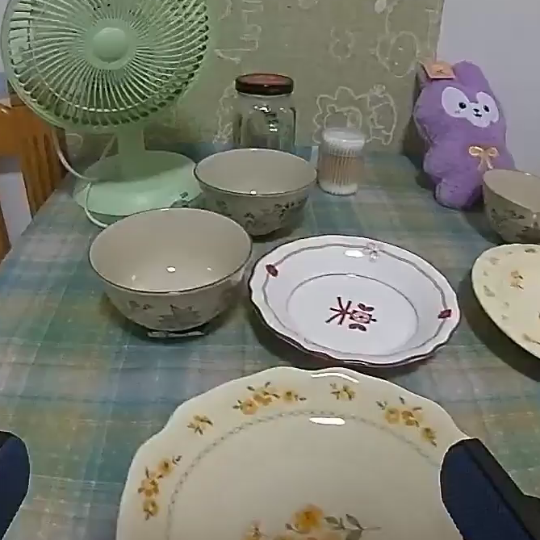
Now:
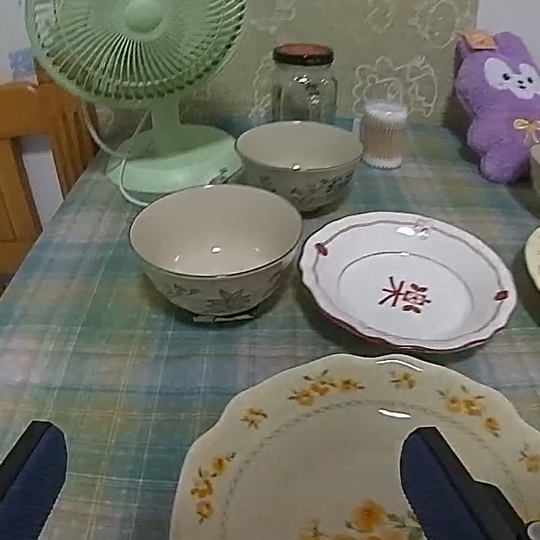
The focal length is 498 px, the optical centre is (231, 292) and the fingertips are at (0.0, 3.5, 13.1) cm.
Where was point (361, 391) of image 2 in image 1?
[302, 401]
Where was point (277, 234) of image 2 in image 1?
[227, 254]
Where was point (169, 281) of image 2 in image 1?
[125, 297]
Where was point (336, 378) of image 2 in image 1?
[279, 390]
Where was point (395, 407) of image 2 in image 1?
[334, 417]
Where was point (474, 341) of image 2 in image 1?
[415, 355]
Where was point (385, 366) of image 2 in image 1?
[326, 379]
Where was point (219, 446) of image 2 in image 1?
[166, 450]
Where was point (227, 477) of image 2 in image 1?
[173, 479]
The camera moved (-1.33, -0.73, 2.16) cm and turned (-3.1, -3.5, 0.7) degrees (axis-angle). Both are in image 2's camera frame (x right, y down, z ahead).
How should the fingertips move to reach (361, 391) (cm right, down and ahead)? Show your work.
In image 1: (302, 401)
Lens distortion: too large to triangulate
Depth by eye: about 29.6 cm
Right of the camera: about 8.0 cm
Down from the camera: about 6.1 cm
From the fingertips = (right, down, depth) - fingertips = (8.0, 6.1, 29.6) - (0.0, 3.5, 13.1) = (8.0, 2.6, 16.5) cm
Between the fingers? no
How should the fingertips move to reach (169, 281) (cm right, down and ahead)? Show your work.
In image 1: (125, 297)
Lens distortion: too large to triangulate
Depth by eye: about 32.4 cm
Right of the camera = (x - centre x) * depth / focal length = (169 - 231) * 32.4 / 498 = -4.0 cm
Down from the camera = (y - centre y) * depth / focal length = (281 - 292) * 32.4 / 498 = -0.7 cm
From the fingertips = (right, down, depth) - fingertips = (-4.0, -0.7, 32.4) - (0.0, 3.5, 13.1) = (-4.0, -4.2, 19.3) cm
Between the fingers? no
